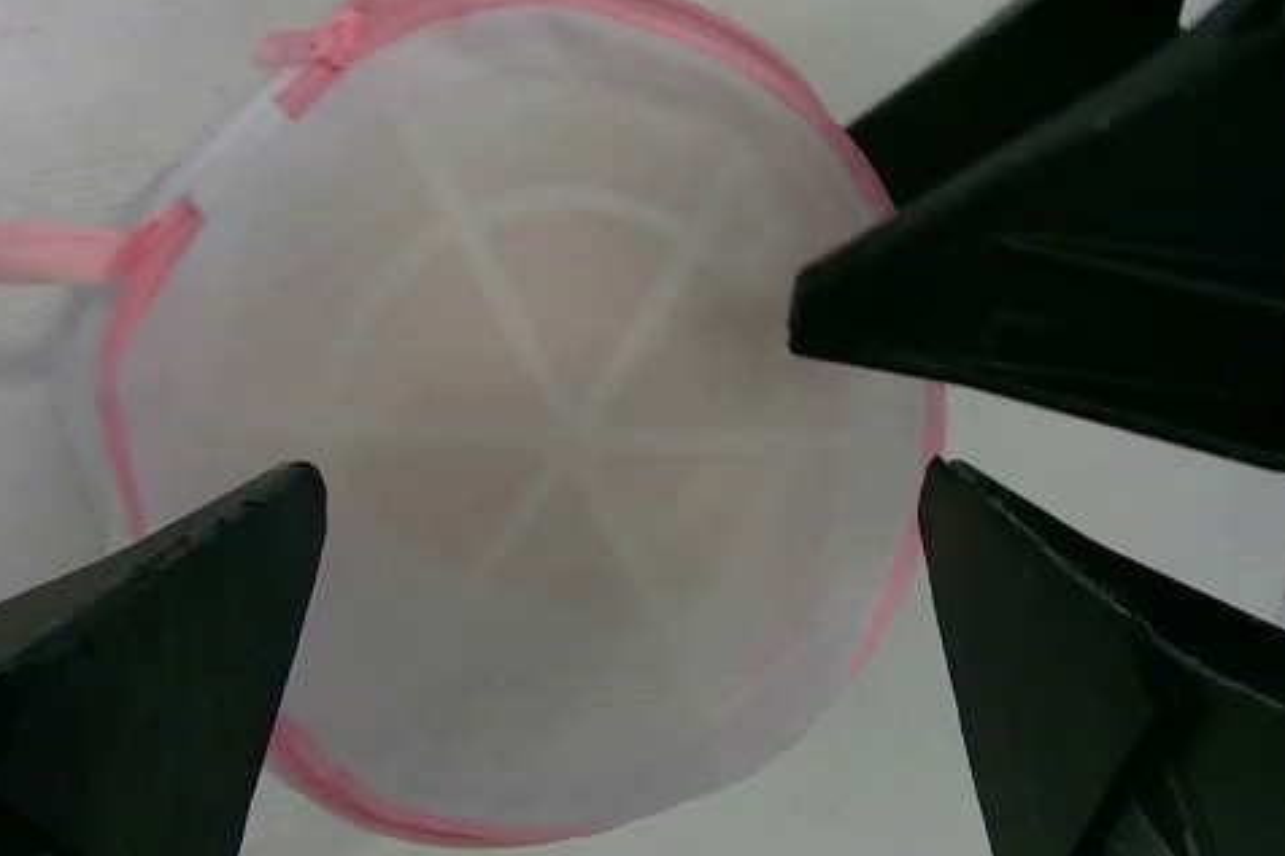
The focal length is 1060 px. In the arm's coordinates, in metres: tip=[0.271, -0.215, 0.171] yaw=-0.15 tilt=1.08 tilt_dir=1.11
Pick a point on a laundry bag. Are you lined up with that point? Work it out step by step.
Laundry bag: pixel (476, 268)
Going straight down, the gripper lands at: (489, 477)
Gap right in the image ≈ -0.005 m
Gap up in the image ≈ 0.040 m
Image right, in the arm's axes = (cos(yaw), sin(yaw)) = (cos(-0.15), sin(-0.15)) = (0.989, -0.149)
Image up, in the arm's axes = (-sin(yaw), cos(yaw)) = (0.149, 0.989)
Move = gap right · image right + gap up · image up = -0.005 · (0.989, -0.149) + 0.040 · (0.149, 0.989) = (0.001, 0.040) m
Goal = tip + move = (0.271, -0.215) + (0.001, 0.040) = (0.272, -0.175) m
Length of the move = √(0.001² + 0.040²) = 0.040 m
Lined up (within 0.02 m)? 0.040 ≥ 0.02, so no
